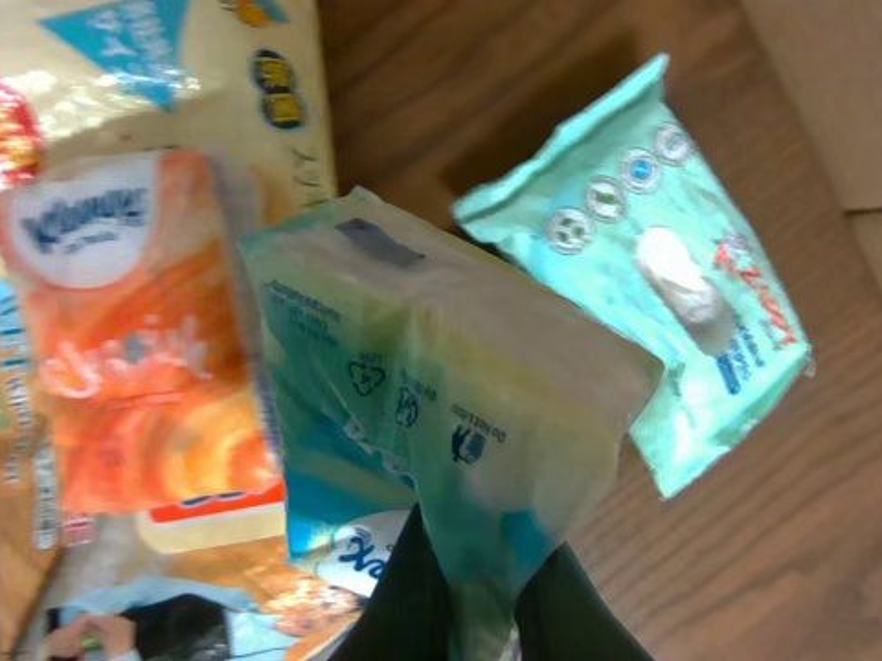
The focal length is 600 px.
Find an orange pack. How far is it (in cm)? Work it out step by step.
Position in the image: (109, 232)
Edges: (102, 158), (159, 504)
Size in pixels = √((159 − 102)² + (504 − 158)²) = 351 px
Physical size ≈ 7.4 cm
Distance from the camera = focal length × physical size ÷ size in pixels = 600 × 7.4 ÷ 351 = 12.6 cm
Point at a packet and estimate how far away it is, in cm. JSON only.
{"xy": [610, 217], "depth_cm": 18.1}
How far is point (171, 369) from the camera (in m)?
0.123
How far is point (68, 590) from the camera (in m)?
0.145
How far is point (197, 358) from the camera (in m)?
0.123
